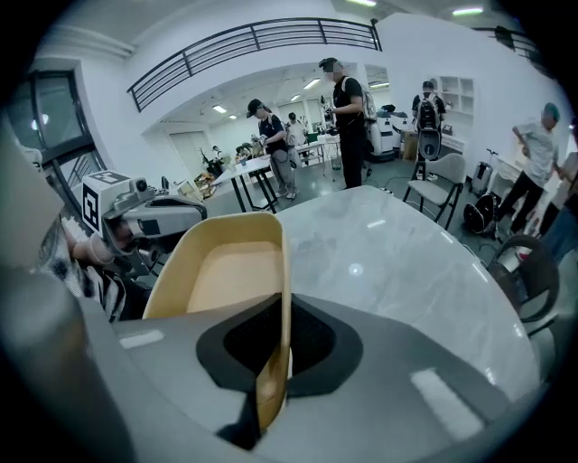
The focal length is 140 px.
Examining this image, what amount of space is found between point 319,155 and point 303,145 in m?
0.472

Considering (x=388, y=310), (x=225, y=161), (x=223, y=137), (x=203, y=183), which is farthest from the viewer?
(x=223, y=137)

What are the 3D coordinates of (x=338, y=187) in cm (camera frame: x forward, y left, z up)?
(203.0, -81.7, 62.0)

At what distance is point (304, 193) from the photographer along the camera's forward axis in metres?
2.166

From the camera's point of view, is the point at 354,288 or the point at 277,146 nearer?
the point at 354,288

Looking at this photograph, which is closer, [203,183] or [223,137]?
[203,183]

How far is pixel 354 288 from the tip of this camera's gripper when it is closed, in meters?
0.271

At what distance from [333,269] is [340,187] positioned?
77.00 inches

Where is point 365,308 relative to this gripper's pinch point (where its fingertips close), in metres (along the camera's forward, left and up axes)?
(0.143, -0.181, -0.127)

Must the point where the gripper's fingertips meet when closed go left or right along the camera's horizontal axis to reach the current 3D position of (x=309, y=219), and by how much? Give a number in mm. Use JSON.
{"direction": "right", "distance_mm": 97}

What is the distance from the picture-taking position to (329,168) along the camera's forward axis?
8.971 feet

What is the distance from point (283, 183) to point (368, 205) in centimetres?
179.9

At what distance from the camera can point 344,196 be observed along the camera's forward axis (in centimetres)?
58.4

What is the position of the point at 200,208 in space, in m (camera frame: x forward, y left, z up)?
(0.150, 0.104, 0.023)

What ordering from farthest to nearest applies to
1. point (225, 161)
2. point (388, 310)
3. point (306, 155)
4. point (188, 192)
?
point (306, 155), point (188, 192), point (225, 161), point (388, 310)

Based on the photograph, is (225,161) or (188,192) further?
(188,192)

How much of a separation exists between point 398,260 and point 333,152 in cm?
416.0

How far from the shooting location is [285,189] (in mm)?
2214

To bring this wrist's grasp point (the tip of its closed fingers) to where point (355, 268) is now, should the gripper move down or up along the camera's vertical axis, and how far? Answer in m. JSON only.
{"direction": "down", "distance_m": 0.056}

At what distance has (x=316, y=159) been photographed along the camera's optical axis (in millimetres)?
3486

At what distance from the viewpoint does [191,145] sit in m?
4.014

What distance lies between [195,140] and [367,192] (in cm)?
626.0

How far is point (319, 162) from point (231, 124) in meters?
4.476

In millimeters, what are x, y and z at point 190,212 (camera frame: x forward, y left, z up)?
(135, 108, 17)

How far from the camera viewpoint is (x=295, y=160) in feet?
6.618

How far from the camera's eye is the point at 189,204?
0.493 feet

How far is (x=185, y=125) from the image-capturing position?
343.3 cm
